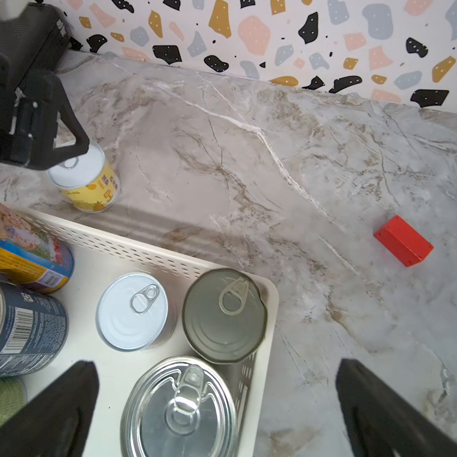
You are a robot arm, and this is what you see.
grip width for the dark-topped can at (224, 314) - 2.8 inches
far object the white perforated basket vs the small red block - the small red block
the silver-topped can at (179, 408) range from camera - 7.7 inches
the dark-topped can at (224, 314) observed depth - 8.7 inches
